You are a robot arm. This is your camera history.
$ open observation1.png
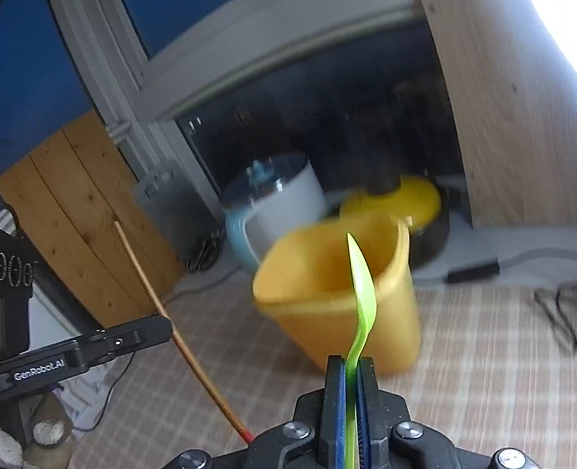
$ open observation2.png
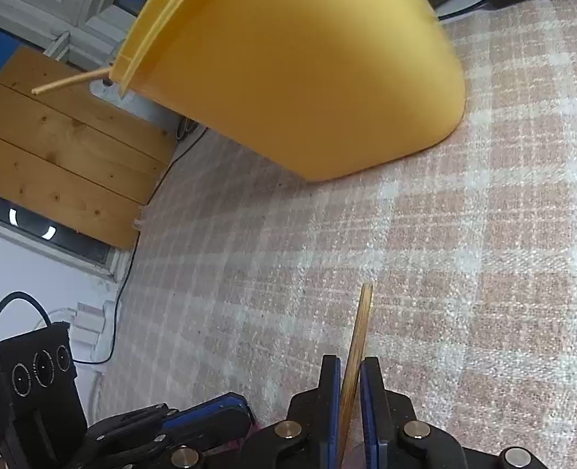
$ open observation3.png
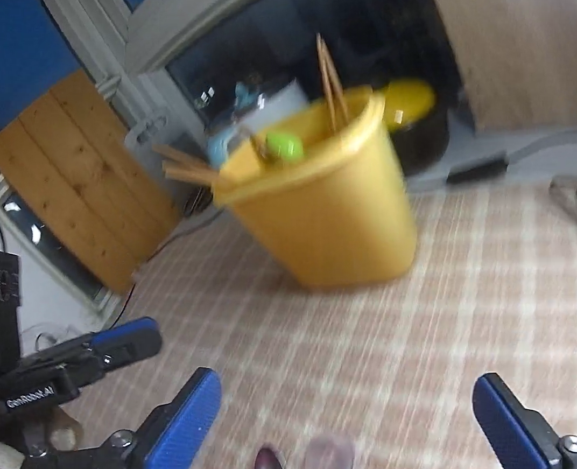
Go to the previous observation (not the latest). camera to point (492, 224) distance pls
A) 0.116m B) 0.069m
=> A
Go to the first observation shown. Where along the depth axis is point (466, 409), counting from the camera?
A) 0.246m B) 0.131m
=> A
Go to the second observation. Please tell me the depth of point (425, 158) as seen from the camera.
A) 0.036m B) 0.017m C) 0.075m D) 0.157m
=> D
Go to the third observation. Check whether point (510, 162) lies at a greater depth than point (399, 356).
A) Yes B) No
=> A
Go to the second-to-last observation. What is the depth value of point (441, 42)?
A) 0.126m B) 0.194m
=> A
